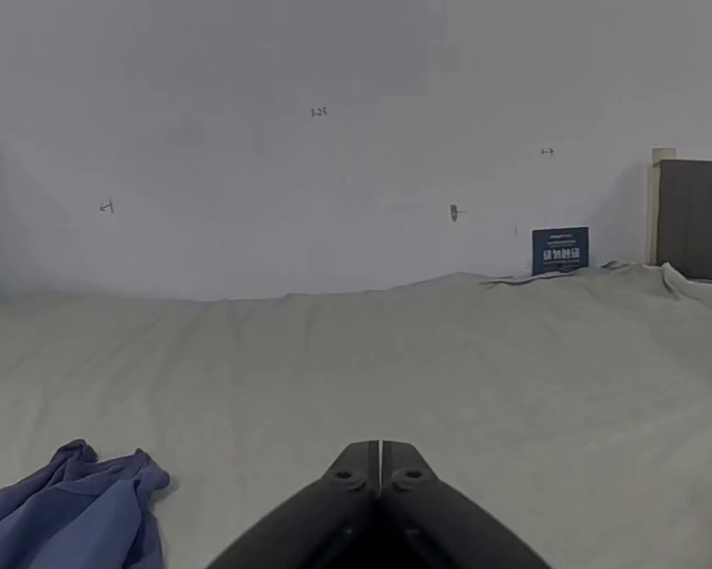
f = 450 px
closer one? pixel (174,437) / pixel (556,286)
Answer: pixel (174,437)
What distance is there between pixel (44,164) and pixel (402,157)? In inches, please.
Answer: 42.7
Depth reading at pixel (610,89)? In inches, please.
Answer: 41.5
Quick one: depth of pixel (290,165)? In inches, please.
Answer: 44.7
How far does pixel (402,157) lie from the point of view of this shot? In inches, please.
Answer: 44.3
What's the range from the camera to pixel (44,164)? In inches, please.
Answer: 44.8
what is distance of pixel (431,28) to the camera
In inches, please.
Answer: 40.6
